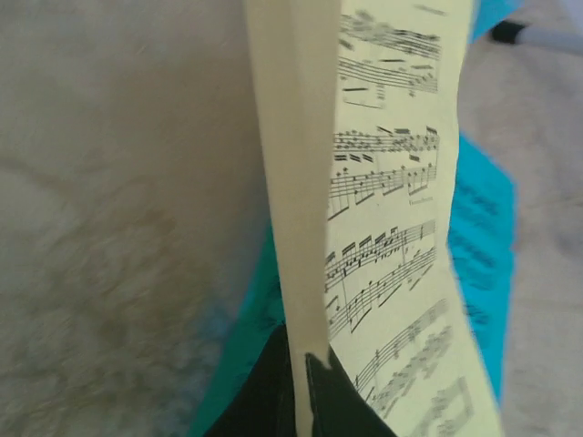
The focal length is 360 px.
(1) Quick one: depth of pixel 562,359, in cm?
Solution: 29.1 cm
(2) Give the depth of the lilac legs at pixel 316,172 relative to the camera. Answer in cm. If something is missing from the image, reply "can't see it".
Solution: can't see it
